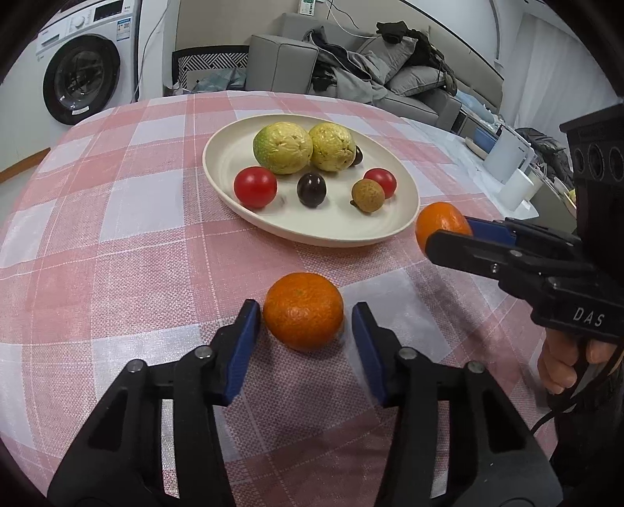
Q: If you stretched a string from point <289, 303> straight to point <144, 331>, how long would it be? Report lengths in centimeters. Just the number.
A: 8.4
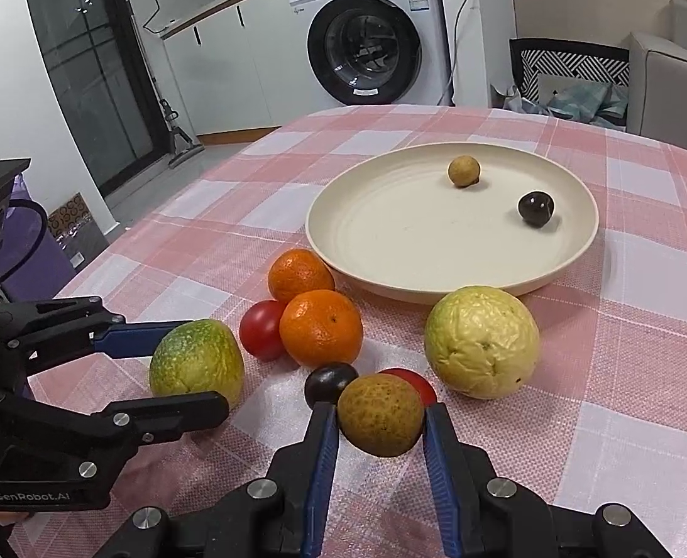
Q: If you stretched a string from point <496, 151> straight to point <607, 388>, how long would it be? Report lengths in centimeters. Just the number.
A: 22.2
